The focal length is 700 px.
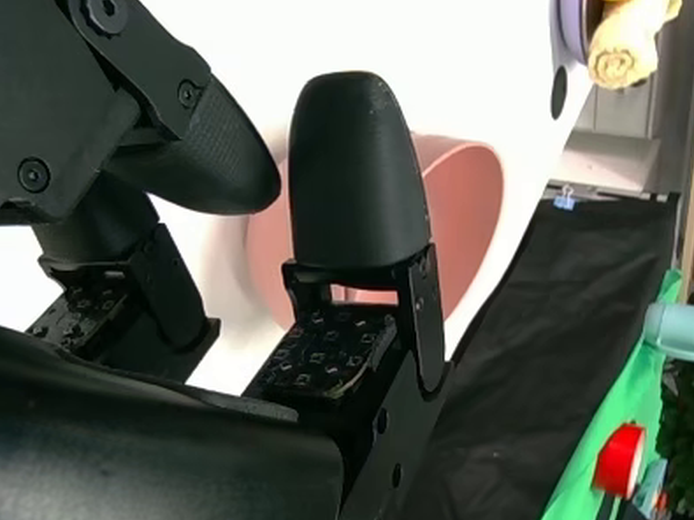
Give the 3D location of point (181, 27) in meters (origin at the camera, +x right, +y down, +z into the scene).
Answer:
(-0.065, -0.092, 0.279)

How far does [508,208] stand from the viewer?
69.8cm

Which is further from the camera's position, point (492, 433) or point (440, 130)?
point (492, 433)

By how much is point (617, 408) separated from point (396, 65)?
0.662 m

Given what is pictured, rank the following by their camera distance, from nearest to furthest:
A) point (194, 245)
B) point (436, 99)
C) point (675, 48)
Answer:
point (194, 245)
point (436, 99)
point (675, 48)

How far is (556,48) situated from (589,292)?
0.401 m

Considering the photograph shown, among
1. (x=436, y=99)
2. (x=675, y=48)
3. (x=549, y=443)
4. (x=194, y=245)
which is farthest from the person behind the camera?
(x=675, y=48)

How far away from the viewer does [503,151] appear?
0.653 meters

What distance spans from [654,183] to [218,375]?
5.973 feet

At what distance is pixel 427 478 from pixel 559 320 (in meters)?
0.292

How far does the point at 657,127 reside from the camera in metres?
1.831

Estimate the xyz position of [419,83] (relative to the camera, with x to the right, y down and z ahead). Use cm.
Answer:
(4.9, -11.9, 47.2)

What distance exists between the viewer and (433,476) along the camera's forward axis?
2.973ft

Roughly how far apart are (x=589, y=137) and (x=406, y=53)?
1.622 m

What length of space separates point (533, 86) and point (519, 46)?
64mm

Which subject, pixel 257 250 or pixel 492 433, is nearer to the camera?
pixel 257 250

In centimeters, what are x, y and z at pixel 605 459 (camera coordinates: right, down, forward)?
(34.3, 26.5, 90.3)

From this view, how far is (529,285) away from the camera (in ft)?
3.375

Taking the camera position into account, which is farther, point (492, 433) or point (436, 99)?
point (492, 433)

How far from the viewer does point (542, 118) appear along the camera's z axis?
0.735m

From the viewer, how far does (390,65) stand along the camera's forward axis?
434 millimetres

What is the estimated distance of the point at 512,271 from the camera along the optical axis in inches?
41.39

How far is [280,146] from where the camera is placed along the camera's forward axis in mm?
351
